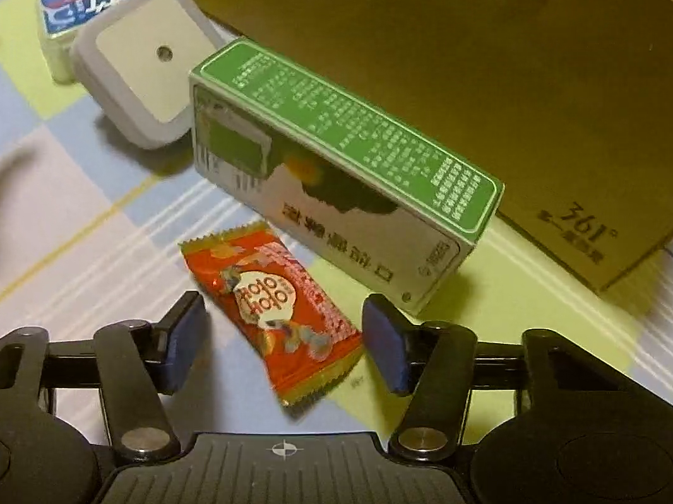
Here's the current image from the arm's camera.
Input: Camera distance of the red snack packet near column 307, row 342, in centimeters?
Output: Maybe 15.2 centimeters.
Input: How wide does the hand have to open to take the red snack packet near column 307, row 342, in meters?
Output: Looks like 0.031 meters.
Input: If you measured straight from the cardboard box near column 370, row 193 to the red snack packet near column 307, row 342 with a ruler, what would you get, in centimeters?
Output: Close to 5.4 centimeters.
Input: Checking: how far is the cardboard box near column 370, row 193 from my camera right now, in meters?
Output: It's 0.146 meters away.
